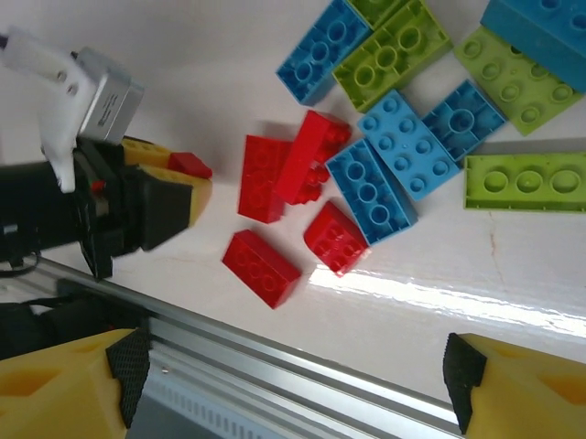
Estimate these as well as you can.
Looking through the camera, which side of the lime green brick at (524, 182) does the big blue brick at (404, 142) not sit on, left or right?

Right.

The arm sets a ruler down so it separates the lime green brick at (524, 182) from the big blue brick at (404, 142). Which side of the ruler is the lime green brick at (524, 182) on in the image, right or left?

Right.

